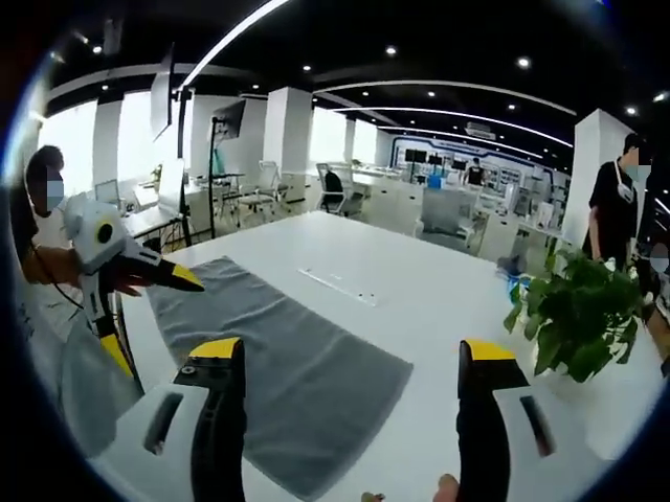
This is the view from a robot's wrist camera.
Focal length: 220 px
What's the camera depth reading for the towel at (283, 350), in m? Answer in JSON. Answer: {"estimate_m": 0.39}
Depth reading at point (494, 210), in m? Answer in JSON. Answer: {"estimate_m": 2.33}
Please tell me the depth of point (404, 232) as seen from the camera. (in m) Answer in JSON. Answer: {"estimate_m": 2.78}
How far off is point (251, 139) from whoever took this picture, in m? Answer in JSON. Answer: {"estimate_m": 4.48}
